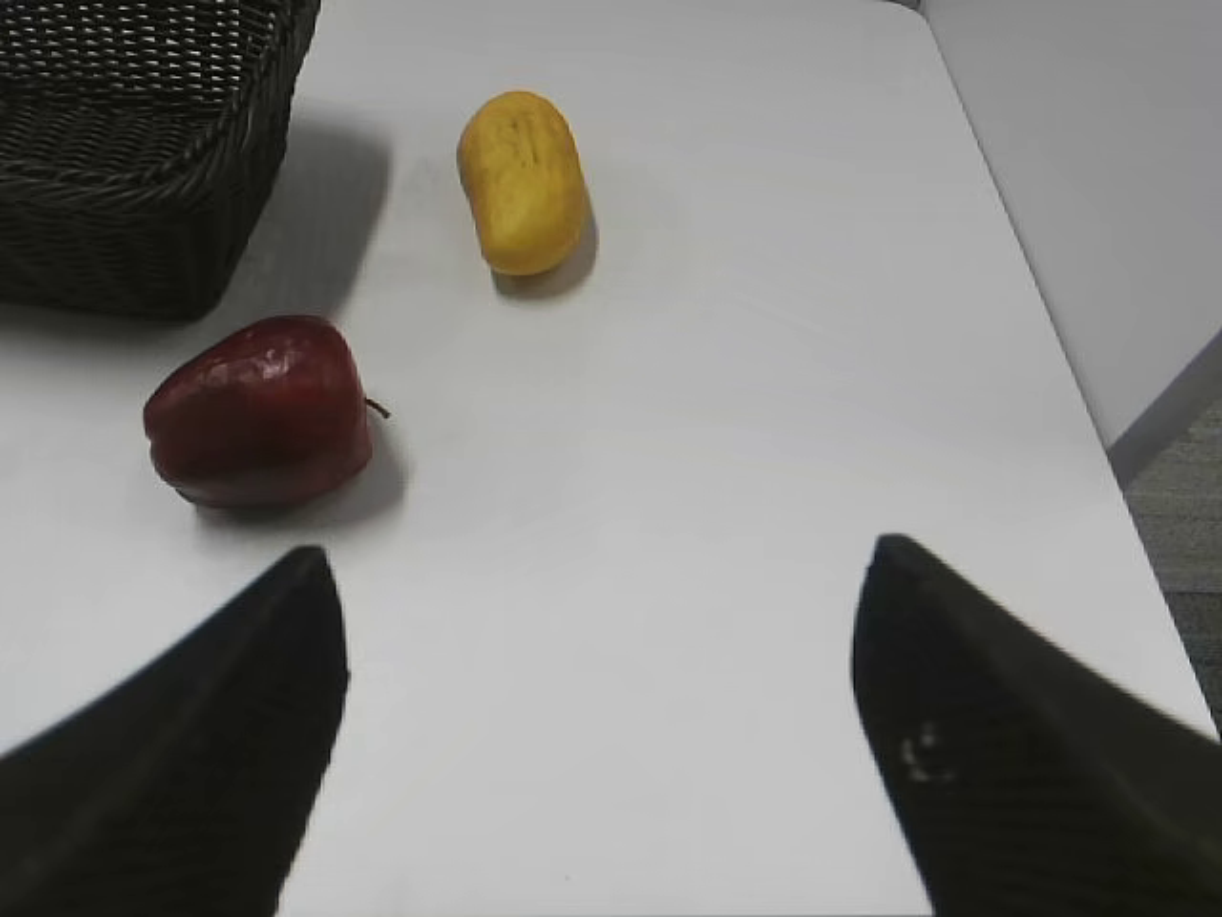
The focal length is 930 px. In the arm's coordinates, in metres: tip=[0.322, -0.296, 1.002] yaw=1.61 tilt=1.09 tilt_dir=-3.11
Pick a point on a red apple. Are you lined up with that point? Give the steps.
Red apple: at (258, 409)
Going straight down, the gripper lands: below the image
Error right in the image ~ -0.118 m
Error up in the image ~ 0.157 m
Image right, in the arm's axes = (cos(yaw), sin(yaw)) = (cos(1.61), sin(1.61)) = (-0.039, 0.999)
Image up, in the arm's axes = (-sin(yaw), cos(yaw)) = (-0.999, -0.039)
Move = error right * image right + error up * image up = -0.118 * (-0.039, 0.999) + 0.157 * (-0.999, -0.039) = (-0.152, -0.124) m
Goal = tip + move = (0.322, -0.296) + (-0.152, -0.124) = (0.170, -0.420) m
Distance to move = sqrt((-0.152)**2 + (-0.124)**2) = 0.196 m
Lined up (within 0.02 m)? 0.196 >= 0.02, so no
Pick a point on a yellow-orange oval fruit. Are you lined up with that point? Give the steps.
Yellow-orange oval fruit: at (520, 182)
Going straight down, the gripper lands: below the image
Error right in the image ~ -0.032 m
Error up in the image ~ 0.307 m
Image right, in the arm's axes = (cos(yaw), sin(yaw)) = (cos(1.61), sin(1.61)) = (-0.039, 0.999)
Image up, in the arm's axes = (-sin(yaw), cos(yaw)) = (-0.999, -0.039)
Move = error right * image right + error up * image up = -0.032 * (-0.039, 0.999) + 0.307 * (-0.999, -0.039) = (-0.305, -0.044) m
Goal = tip + move = (0.322, -0.296) + (-0.305, -0.044) = (0.017, -0.340) m
Distance to move = sqrt((-0.305)**2 + (-0.044)**2) = 0.308 m
Lined up (within 0.02 m)? 0.308 >= 0.02, so no
